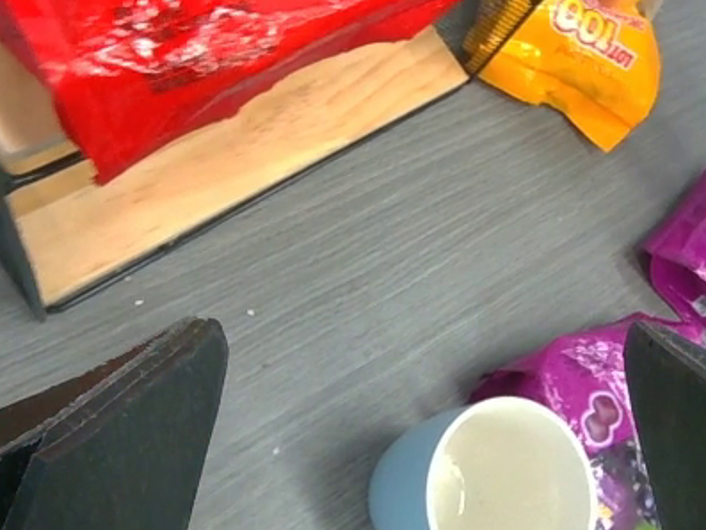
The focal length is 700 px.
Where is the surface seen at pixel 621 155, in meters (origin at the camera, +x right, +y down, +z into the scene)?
(0.200, -0.082, 0.500)

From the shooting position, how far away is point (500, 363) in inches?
16.46

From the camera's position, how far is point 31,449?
0.278 ft

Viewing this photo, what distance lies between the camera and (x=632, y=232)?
18.96 inches

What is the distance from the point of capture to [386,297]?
408mm

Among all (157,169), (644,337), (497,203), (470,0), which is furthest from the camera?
(470,0)

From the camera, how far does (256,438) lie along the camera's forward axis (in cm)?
36.4

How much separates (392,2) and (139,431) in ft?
0.438

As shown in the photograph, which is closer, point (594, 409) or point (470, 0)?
point (594, 409)

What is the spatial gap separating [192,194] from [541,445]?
0.215 metres

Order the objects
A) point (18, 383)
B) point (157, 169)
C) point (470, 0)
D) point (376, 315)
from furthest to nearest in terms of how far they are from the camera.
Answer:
1. point (470, 0)
2. point (376, 315)
3. point (157, 169)
4. point (18, 383)

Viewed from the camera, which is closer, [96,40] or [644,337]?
[644,337]

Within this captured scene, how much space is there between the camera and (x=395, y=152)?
0.438 m

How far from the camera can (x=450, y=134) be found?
455 mm

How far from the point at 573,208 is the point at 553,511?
0.229m

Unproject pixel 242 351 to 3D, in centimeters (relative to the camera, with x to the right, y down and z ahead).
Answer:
(-5.6, 4.5, 37.4)

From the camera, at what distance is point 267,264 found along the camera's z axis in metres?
0.391

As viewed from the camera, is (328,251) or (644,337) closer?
(644,337)

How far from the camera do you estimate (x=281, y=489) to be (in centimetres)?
36.0

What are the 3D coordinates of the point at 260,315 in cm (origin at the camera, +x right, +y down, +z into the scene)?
(-4.8, 2.7, 38.2)

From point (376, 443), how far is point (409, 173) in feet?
0.542

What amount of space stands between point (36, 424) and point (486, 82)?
432 millimetres

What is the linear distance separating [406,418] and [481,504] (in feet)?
0.206
